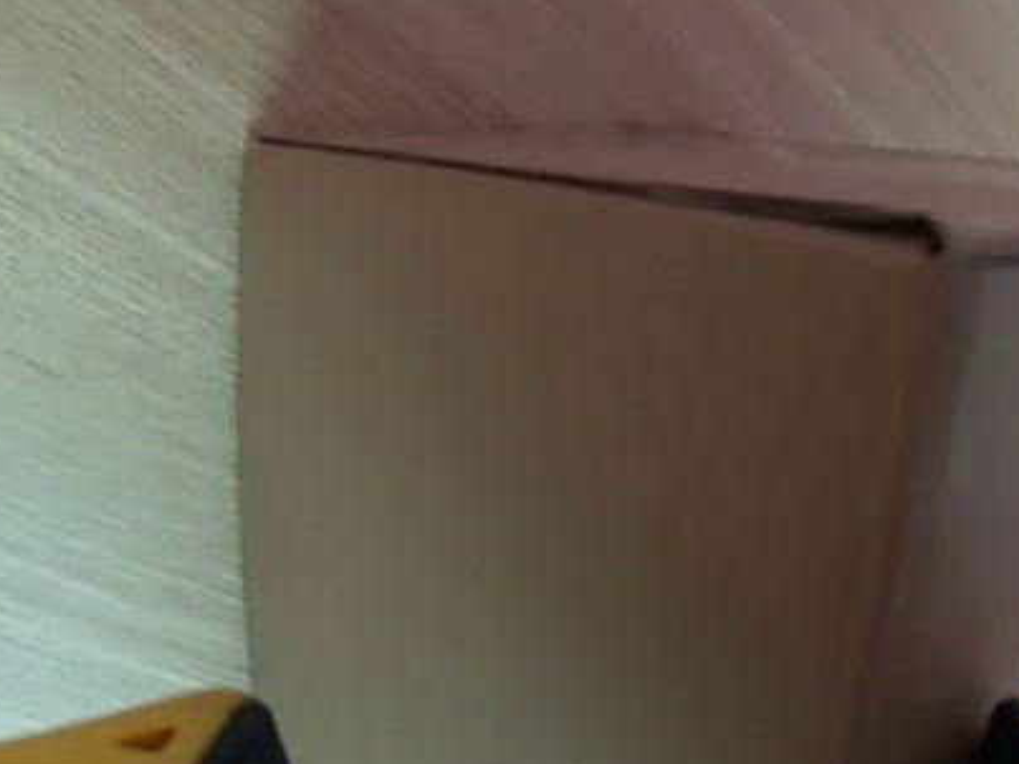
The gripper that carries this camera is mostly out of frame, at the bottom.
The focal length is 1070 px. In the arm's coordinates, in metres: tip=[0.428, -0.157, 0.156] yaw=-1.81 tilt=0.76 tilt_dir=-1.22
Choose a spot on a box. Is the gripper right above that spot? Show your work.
Box: pixel (681, 471)
Going straight down, the gripper lands at: (191, 415)
Gap right in the image ≈ 0.011 m
Gap up in the image ≈ 0.024 m, ignoring height (the point only appears below the landing spot because of the viewpoint)
Image right, in the arm's axes = (cos(yaw), sin(yaw)) = (cos(-1.81), sin(-1.81)) = (-0.237, -0.972)
Image up, in the arm's axes = (-sin(yaw), cos(yaw)) = (0.972, -0.237)
Move = gap right × image right + gap up × image up = 0.011 × (-0.237, -0.972) + 0.024 × (0.972, -0.237) = (0.021, -0.016) m
New position = tip + move = (0.428, -0.157) + (0.021, -0.016) = (0.449, -0.173) m
Distance to move = √(0.021² + (-0.016)²) = 0.026 m
Lined up (within 0.02 m)? 0.026 ≥ 0.02, so no
